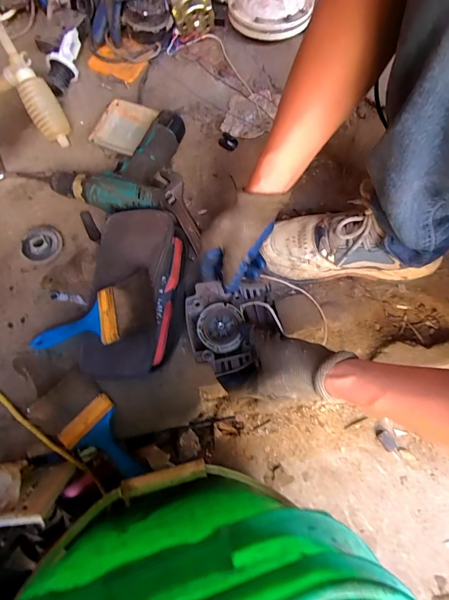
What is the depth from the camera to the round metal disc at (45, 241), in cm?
50.0
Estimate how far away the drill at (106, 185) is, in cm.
53.5
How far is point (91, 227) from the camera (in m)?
0.51
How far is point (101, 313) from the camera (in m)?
0.42
